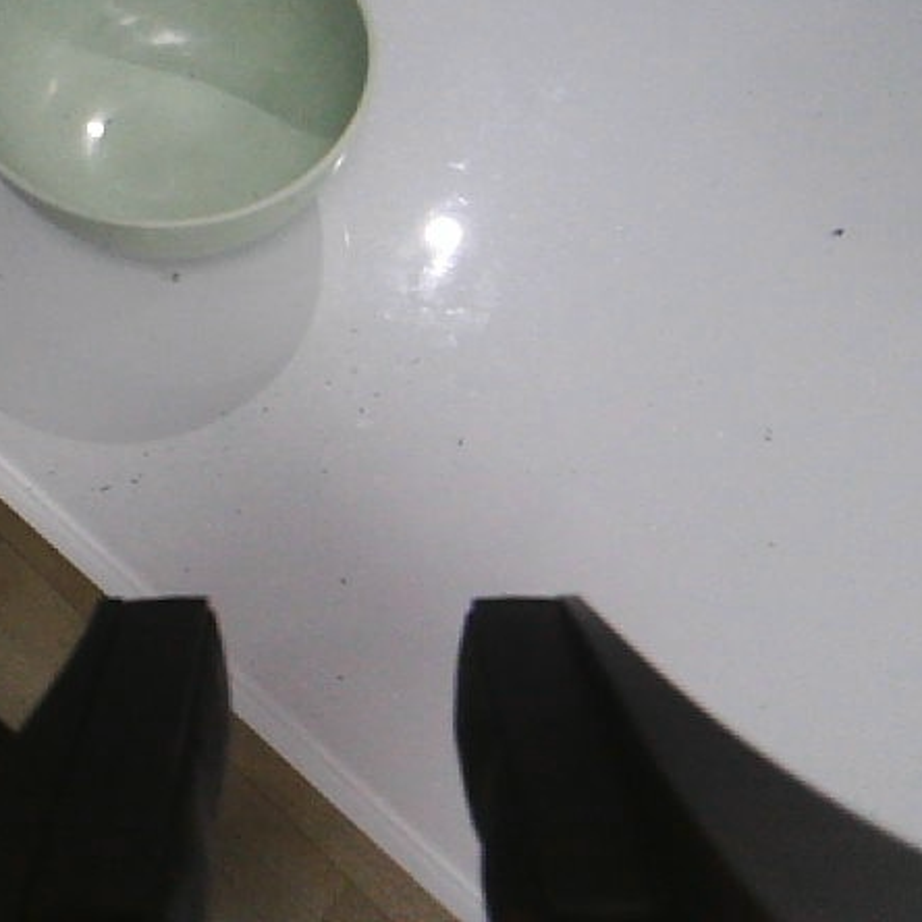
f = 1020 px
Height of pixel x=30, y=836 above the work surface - 228 mm
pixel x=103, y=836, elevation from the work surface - 229 mm
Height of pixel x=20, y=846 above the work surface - 229 mm
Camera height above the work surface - 314 mm
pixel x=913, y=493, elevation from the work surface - 0 mm
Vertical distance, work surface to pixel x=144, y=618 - 208 mm
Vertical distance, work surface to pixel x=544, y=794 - 225 mm
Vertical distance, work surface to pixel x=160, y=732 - 221 mm
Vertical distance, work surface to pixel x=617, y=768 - 225 mm
